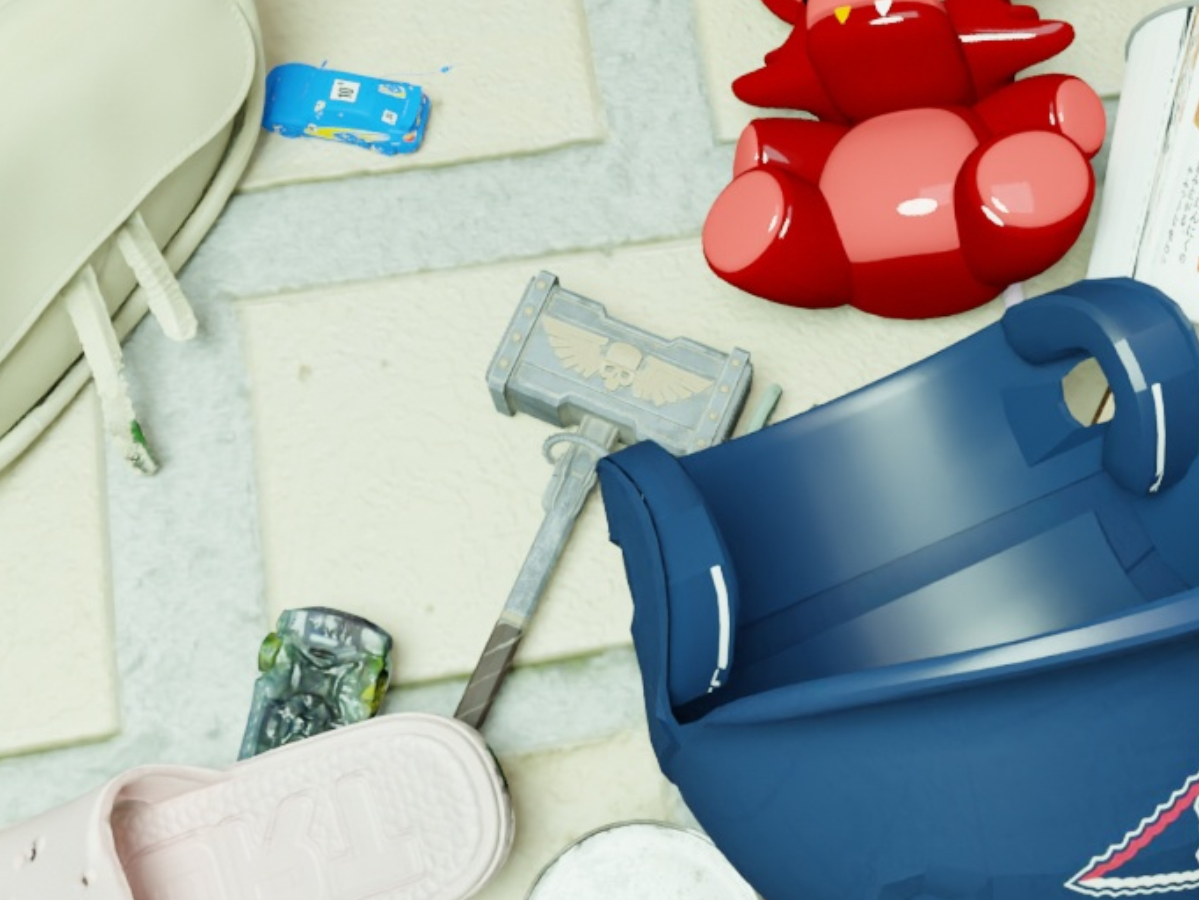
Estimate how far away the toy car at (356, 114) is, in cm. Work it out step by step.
Endpoints: (264, 94), (428, 123)
Actual size: about 7.1 cm
Size in the image = sqrt((428 - 264)^2 + (123 - 94)^2) = 167 px
Focal length: about 1610 px
Distance from the camera = focal length * actual size / size in the image = 1610 * 7.1 / 167 = 68.4 cm
